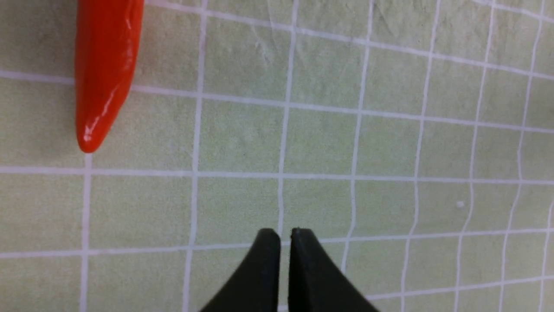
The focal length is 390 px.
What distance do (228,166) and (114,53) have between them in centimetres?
7.6

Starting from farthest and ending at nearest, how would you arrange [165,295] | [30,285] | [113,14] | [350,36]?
[350,36]
[165,295]
[30,285]
[113,14]

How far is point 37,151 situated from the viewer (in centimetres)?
16.7

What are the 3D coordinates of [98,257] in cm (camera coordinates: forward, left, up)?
(18.3, 8.4, -4.5)

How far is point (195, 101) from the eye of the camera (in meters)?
0.191

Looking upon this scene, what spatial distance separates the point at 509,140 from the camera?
283 millimetres

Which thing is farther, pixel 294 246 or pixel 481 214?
pixel 481 214

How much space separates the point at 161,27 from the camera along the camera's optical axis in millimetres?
180

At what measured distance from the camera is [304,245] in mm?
102

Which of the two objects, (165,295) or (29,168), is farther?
(165,295)

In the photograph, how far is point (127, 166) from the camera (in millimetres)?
183

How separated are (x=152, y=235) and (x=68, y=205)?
0.129ft

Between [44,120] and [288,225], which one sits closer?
[44,120]

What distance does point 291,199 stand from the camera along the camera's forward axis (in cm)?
21.9

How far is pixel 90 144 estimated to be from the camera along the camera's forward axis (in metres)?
0.163

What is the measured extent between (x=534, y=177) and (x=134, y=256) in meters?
0.289

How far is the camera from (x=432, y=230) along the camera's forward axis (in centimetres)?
26.4

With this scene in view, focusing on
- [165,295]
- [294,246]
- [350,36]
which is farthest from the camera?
[350,36]

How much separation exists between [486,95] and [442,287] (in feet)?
0.446

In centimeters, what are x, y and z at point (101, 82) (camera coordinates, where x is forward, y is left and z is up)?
(15.7, 7.1, 3.1)

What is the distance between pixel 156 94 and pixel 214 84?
2.8 centimetres

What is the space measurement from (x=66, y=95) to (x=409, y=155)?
0.631ft

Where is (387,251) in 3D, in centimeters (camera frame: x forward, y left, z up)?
(25.1, -7.0, -5.8)
